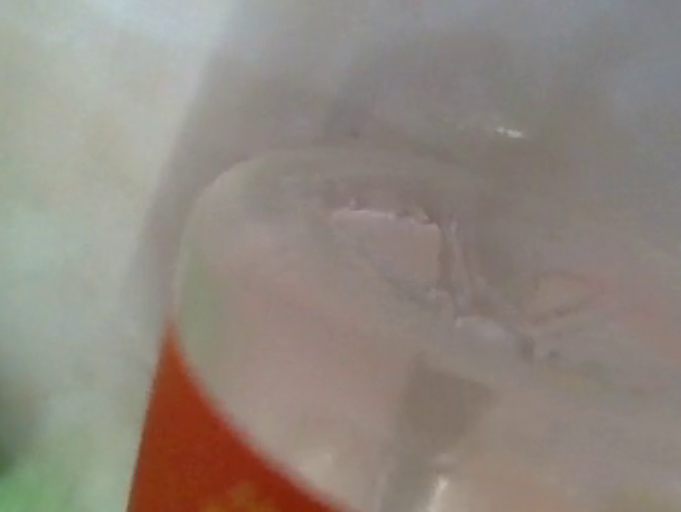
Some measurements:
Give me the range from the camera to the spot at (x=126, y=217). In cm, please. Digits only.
11.7

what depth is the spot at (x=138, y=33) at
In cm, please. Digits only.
10.8

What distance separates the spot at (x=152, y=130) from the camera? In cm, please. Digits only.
11.2

